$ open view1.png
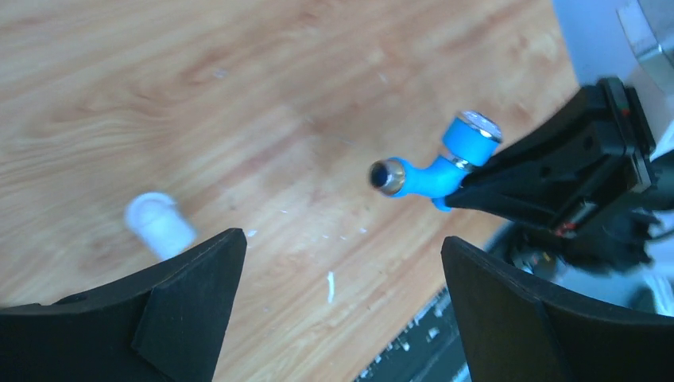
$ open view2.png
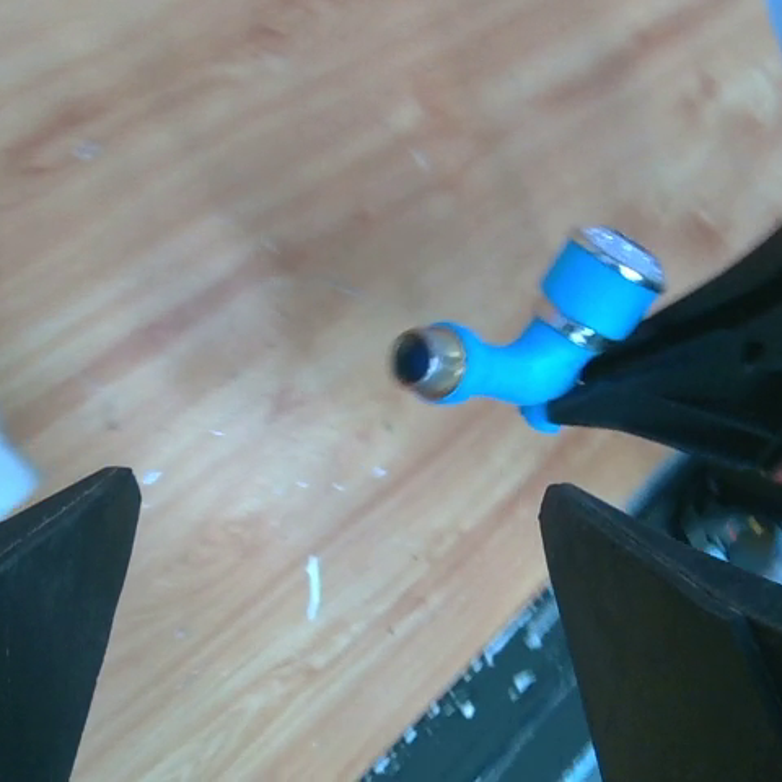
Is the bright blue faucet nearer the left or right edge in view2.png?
right
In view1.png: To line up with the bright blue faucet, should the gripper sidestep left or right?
right
